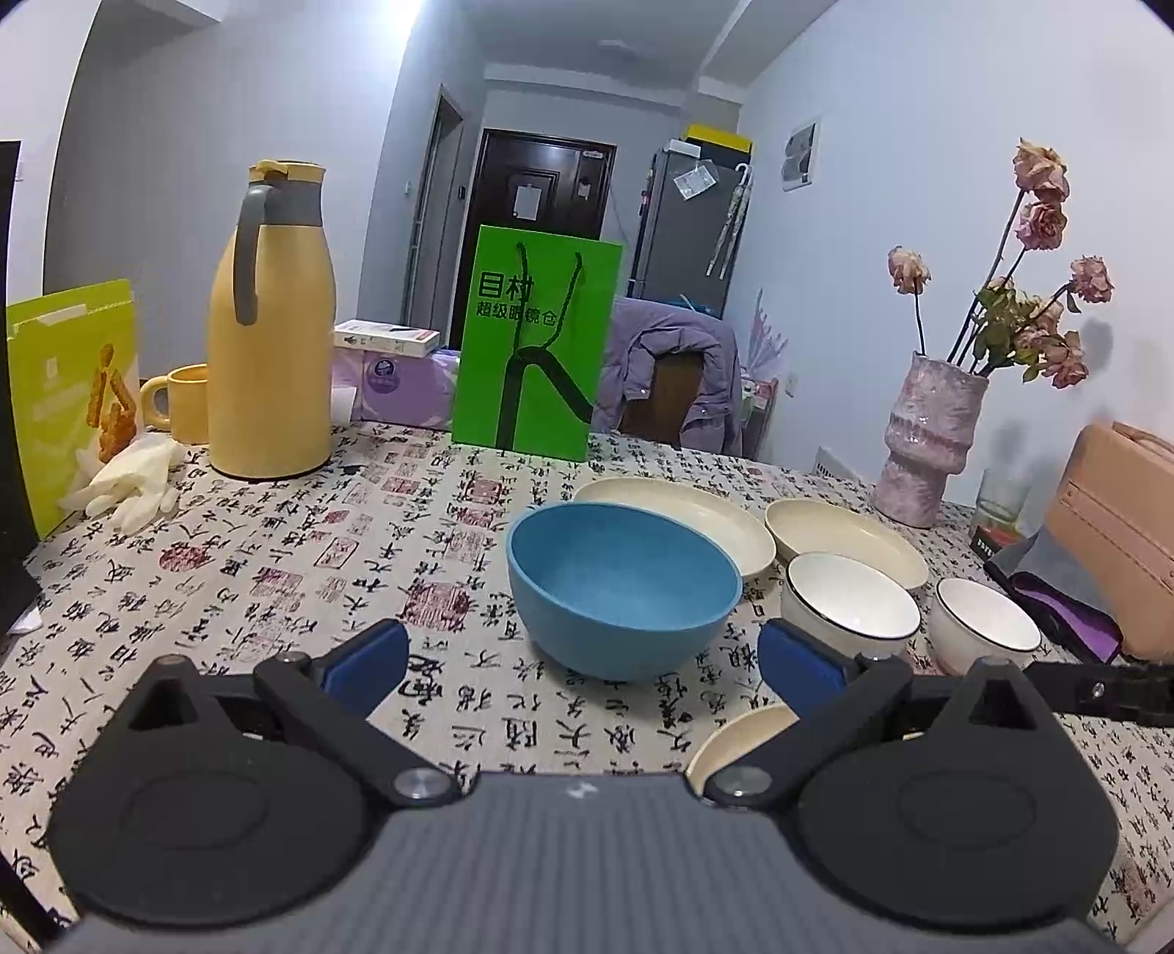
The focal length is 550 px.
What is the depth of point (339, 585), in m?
0.369
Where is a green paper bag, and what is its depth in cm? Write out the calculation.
Location: (540, 293)
Opposite edges: (516, 451), (551, 235)
Apparent size = √((551 − 516)² + (451 − 235)²) = 219 px
True size ≈ 27.3 cm
Distance = focal length × true size / apparent size = 550 × 27.3 / 219 = 68.6 cm
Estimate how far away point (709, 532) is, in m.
0.572
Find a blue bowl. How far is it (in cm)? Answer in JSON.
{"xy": [621, 591], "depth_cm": 39.7}
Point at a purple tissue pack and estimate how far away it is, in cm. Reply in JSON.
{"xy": [409, 392], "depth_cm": 68.9}
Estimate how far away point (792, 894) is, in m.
0.040
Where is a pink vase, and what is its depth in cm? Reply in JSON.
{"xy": [935, 412], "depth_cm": 65.0}
